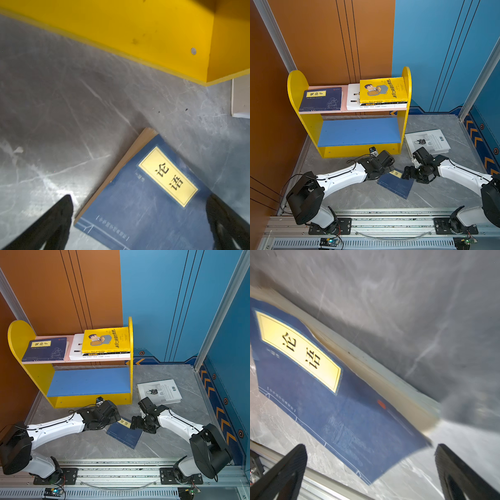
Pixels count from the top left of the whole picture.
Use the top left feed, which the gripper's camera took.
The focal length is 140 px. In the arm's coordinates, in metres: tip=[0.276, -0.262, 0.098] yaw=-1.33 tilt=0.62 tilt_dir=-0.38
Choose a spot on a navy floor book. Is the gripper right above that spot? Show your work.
Navy floor book: pixel (146, 201)
Going straight down, the gripper lands at: (114, 170)
Offset right in the picture: about 0.042 m
Offset up in the picture: about -0.041 m
Picture right, in the arm's axes = (cos(yaw), sin(yaw)) = (cos(-1.33), sin(-1.33)) = (0.238, -0.971)
Picture up, in the arm's axes = (-sin(yaw), cos(yaw)) = (0.971, 0.238)
Move = offset right * picture right + offset up * picture up = 0.042 * (0.238, -0.971) + (-0.041) * (0.971, 0.238) = (-0.030, -0.051) m
New position = tip + move = (0.276, -0.262) + (-0.030, -0.051) = (0.246, -0.313) m
Distance to move = sqrt((-0.030)^2 + (-0.051)^2) = 0.059 m
Lined up (within 0.02 m)? 0.059 >= 0.02, so no
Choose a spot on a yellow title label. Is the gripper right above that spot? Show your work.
Yellow title label: pixel (168, 176)
Going straight down, the gripper lands at: (114, 170)
Offset right in the picture: about 0.072 m
Offset up in the picture: about -0.014 m
Picture right, in the arm's axes = (cos(yaw), sin(yaw)) = (cos(-1.33), sin(-1.33)) = (0.238, -0.971)
Picture up, in the arm's axes = (-sin(yaw), cos(yaw)) = (0.971, 0.238)
Move = offset right * picture right + offset up * picture up = 0.072 * (0.238, -0.971) + (-0.014) * (0.971, 0.238) = (0.004, -0.073) m
New position = tip + move = (0.276, -0.262) + (0.004, -0.073) = (0.280, -0.335) m
Distance to move = sqrt(0.004^2 + (-0.073)^2) = 0.073 m
Lined up (within 0.02 m)? 0.073 >= 0.02, so no
